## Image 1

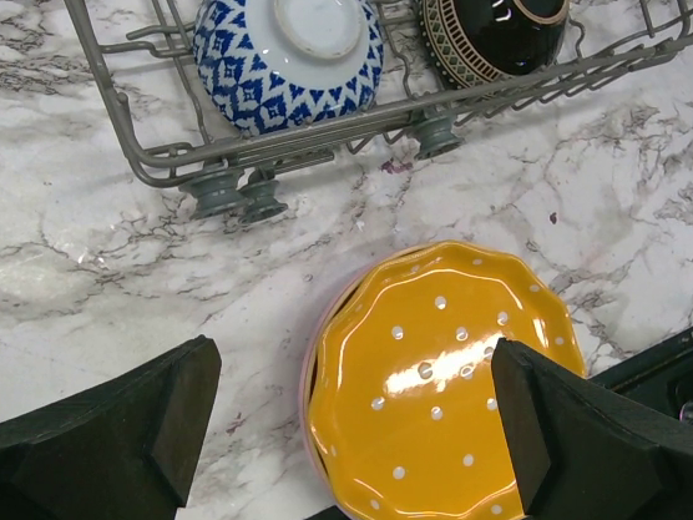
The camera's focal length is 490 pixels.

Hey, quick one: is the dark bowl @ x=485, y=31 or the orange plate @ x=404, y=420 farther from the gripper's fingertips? The dark bowl.
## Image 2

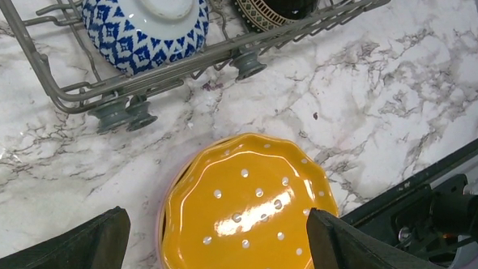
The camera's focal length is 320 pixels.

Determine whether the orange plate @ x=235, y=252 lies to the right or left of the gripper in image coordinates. Right.
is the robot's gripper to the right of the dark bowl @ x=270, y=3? No.
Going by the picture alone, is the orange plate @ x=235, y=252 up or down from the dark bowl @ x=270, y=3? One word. Down.
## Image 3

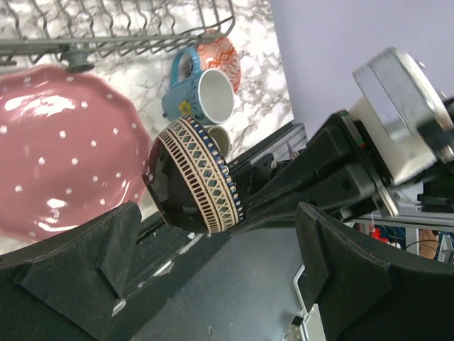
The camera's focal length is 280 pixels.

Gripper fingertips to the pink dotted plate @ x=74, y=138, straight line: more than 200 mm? Yes.
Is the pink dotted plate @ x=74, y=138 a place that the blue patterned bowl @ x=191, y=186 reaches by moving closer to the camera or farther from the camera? Farther.
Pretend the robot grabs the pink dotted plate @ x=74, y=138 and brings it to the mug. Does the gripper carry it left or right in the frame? Right.
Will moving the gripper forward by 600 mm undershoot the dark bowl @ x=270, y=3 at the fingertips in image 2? No.
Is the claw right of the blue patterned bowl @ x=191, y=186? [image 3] Yes.
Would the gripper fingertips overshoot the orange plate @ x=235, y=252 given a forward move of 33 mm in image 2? No.
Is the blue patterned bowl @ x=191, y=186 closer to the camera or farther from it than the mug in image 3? Closer.
